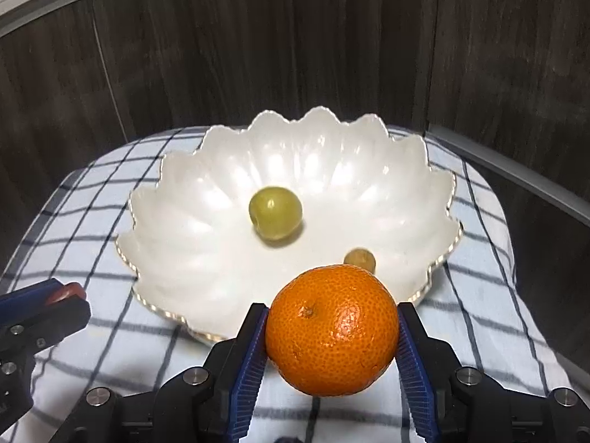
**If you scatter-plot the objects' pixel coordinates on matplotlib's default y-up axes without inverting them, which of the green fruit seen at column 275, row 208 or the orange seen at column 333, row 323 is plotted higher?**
the orange

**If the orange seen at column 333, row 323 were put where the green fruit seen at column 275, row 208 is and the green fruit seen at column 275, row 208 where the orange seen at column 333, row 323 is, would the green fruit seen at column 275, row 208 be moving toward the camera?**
yes

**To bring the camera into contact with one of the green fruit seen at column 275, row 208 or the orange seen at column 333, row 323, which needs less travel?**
the orange

